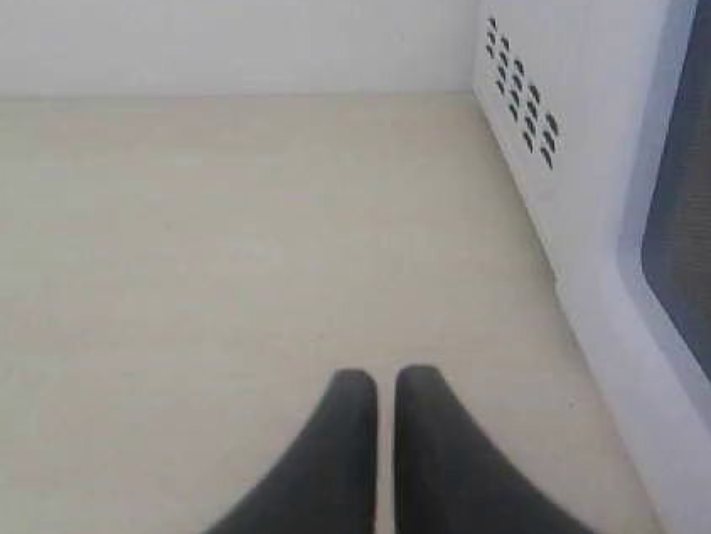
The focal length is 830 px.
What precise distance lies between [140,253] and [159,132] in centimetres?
16.3

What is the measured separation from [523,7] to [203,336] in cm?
27.9

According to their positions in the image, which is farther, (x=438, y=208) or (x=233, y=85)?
(x=233, y=85)

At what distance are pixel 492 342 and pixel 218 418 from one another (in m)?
0.143

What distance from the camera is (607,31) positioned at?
14.06 inches

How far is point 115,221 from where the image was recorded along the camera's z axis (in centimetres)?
51.7

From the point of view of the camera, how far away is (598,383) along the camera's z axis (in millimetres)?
396

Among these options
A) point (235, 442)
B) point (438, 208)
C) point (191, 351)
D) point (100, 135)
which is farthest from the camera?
point (100, 135)

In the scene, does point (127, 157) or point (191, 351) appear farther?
point (127, 157)

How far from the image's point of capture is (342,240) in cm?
50.5

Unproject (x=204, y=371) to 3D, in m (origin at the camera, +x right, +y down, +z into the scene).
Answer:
(-0.072, 0.050, 0.405)

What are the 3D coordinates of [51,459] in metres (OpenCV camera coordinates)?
(-0.127, 0.080, 0.359)

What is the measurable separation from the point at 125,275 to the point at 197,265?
4.0 centimetres

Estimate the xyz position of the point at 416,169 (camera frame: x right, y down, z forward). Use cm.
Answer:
(4.4, -6.9, 58.3)

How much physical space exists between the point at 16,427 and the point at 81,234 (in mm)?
158

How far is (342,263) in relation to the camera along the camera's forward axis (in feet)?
1.589

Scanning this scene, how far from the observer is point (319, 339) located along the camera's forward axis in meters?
0.427

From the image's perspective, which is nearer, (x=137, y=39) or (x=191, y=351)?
(x=191, y=351)

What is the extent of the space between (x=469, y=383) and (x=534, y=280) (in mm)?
99

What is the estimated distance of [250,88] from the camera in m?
0.677

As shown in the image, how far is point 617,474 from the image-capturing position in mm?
356

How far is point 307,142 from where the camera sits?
61.4cm

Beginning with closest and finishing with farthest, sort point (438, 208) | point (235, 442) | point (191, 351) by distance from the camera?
1. point (235, 442)
2. point (191, 351)
3. point (438, 208)
